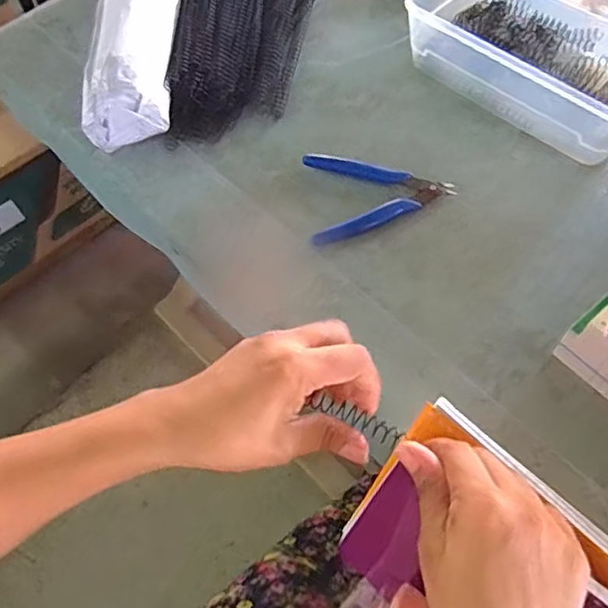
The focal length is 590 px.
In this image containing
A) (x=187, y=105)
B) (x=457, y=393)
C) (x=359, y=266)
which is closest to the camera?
(x=457, y=393)

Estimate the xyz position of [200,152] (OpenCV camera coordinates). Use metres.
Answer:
(-0.094, -0.138, 0.512)

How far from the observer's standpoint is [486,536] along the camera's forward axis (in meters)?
0.28

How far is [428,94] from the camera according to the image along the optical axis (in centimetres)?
54.3

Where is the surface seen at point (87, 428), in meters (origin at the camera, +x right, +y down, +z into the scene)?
(-0.114, 0.063, 0.309)

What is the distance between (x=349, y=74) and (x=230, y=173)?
0.541 ft

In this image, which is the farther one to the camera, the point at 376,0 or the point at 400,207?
the point at 376,0

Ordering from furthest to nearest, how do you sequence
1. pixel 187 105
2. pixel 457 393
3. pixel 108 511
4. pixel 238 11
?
pixel 108 511 > pixel 238 11 > pixel 187 105 > pixel 457 393

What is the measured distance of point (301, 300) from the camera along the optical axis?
448 millimetres

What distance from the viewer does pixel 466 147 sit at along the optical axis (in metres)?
0.51

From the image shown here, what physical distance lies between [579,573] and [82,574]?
1.07m

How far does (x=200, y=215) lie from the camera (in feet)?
1.60

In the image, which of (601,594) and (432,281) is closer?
(601,594)

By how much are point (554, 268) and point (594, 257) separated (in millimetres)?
34

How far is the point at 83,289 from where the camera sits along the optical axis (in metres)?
1.46

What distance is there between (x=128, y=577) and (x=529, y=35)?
43.22 inches

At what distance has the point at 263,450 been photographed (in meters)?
0.31

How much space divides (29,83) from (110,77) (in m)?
0.15

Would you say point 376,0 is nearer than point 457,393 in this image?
No

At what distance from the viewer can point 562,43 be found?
0.55 metres

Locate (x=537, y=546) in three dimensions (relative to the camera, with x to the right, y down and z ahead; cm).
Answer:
(10.5, 10.8, 28.6)

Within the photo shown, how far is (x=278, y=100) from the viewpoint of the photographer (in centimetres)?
53.4

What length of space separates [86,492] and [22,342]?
134.8 cm
